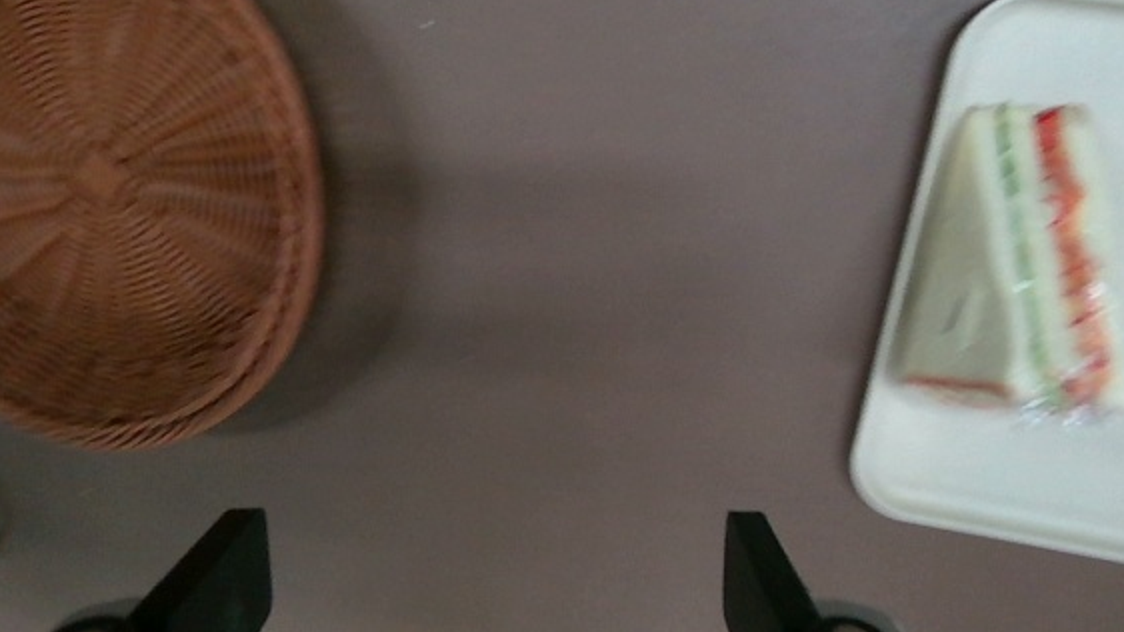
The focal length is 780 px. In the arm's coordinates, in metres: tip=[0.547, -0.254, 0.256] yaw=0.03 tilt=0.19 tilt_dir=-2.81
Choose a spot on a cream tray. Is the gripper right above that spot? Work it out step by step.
Cream tray: at (1097, 475)
Going straight down, the gripper lands at: (620, 268)
Error right in the image ≈ 0.241 m
Error up in the image ≈ -0.101 m
Image right, in the arm's axes = (cos(yaw), sin(yaw)) = (cos(0.03), sin(0.03)) = (1.000, 0.030)
Image up, in the arm's axes = (-sin(yaw), cos(yaw)) = (-0.030, 1.000)
Move = error right × image right + error up × image up = 0.241 × (1.000, 0.030) + (-0.101) × (-0.030, 1.000) = (0.244, -0.094) m
Target = tip + move = (0.547, -0.254) + (0.244, -0.094) = (0.791, -0.348) m
Distance to move = √(0.244² + (-0.094)²) = 0.261 m
Lined up (within 0.02 m)? 0.261 ≥ 0.02, so no
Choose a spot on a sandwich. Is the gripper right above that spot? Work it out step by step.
Sandwich: at (1017, 267)
Going straight down, the gripper lands at: (620, 268)
Error right in the image ≈ 0.169 m
Error up in the image ≈ 0.018 m
Image right, in the arm's axes = (cos(yaw), sin(yaw)) = (cos(0.03), sin(0.03)) = (1.000, 0.030)
Image up, in the arm's axes = (-sin(yaw), cos(yaw)) = (-0.030, 1.000)
Move = error right × image right + error up × image up = 0.169 × (1.000, 0.030) + 0.018 × (-0.030, 1.000) = (0.168, 0.023) m
Target = tip + move = (0.547, -0.254) + (0.168, 0.023) = (0.715, -0.231) m
Distance to move = √(0.168² + 0.023²) = 0.170 m
Lined up (within 0.02 m)? 0.170 ≥ 0.02, so no
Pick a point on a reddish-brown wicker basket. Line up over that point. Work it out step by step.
Reddish-brown wicker basket: at (87, 153)
Going straight down, the gripper lands at: (620, 268)
Error right in the image ≈ -0.296 m
Error up in the image ≈ 0.063 m
Image right, in the arm's axes = (cos(yaw), sin(yaw)) = (cos(0.03), sin(0.03)) = (1.000, 0.030)
Image up, in the arm's axes = (-sin(yaw), cos(yaw)) = (-0.030, 1.000)
Move = error right × image right + error up × image up = -0.296 × (1.000, 0.030) + 0.063 × (-0.030, 1.000) = (-0.298, 0.054) m
Target = tip + move = (0.547, -0.254) + (-0.298, 0.054) = (0.249, -0.200) m
Distance to move = √((-0.298)² + 0.054²) = 0.303 m
Lined up already (within 0.02 m)? 0.303 ≥ 0.02, so no
